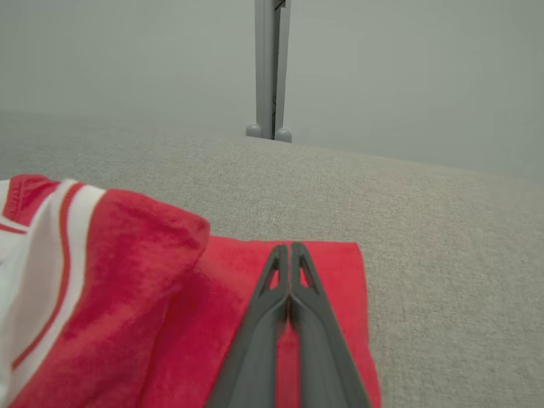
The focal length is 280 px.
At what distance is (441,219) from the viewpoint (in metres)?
0.227

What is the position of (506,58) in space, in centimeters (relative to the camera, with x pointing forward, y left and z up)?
(47.0, -41.3, 25.8)

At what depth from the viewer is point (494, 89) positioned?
0.504 metres

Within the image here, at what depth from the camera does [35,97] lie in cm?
74.3

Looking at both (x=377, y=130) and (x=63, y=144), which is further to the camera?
(x=377, y=130)

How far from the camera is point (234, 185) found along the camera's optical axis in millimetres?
246

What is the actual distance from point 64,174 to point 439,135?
2.093 feet

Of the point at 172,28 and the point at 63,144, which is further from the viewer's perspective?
the point at 172,28

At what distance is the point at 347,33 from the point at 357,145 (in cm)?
22.6

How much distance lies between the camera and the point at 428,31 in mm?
474

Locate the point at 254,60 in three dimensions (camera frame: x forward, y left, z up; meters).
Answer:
(0.574, 0.035, 0.291)

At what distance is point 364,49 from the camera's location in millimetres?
515

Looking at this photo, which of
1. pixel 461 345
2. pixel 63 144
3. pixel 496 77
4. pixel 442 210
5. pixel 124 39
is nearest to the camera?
pixel 461 345

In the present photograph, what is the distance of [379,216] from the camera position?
0.736 ft

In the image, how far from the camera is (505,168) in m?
0.590

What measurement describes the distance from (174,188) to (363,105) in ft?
1.565

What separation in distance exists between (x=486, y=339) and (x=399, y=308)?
48 mm

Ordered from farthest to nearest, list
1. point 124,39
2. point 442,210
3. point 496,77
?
point 124,39 → point 496,77 → point 442,210

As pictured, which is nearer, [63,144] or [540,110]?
[63,144]

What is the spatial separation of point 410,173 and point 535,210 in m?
0.117

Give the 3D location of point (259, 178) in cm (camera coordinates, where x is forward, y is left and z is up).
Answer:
(25.8, 1.1, 2.3)

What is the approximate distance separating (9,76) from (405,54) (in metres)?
0.941

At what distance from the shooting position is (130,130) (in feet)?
1.087
